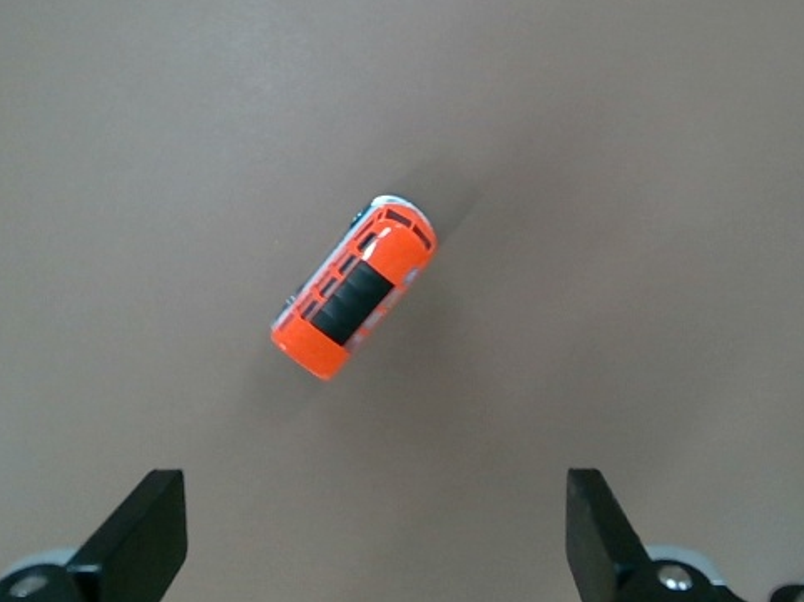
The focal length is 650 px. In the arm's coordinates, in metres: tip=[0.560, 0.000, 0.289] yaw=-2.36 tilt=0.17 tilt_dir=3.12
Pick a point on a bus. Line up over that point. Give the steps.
Bus: at (355, 288)
Where the gripper would land: (355, 259)
Error right in the picture ≈ -0.001 m
Error up in the picture ≈ -0.017 m
Picture right, in the arm's axes = (cos(yaw), sin(yaw)) = (cos(-2.36), sin(-2.36)) = (-0.710, -0.704)
Picture up, in the arm's axes = (-sin(yaw), cos(yaw)) = (0.704, -0.710)
Move = error right × picture right + error up × picture up = -0.001 × (-0.710, -0.704) + (-0.017) × (0.704, -0.710) = (-0.011, 0.013) m
Goal = tip + move = (0.560, 0.000) + (-0.011, 0.013) = (0.549, 0.013) m
Length of the move = √((-0.011)² + 0.013²) = 0.017 m
Lined up before moving (within 0.02 m)? 0.017 < 0.02, so yes
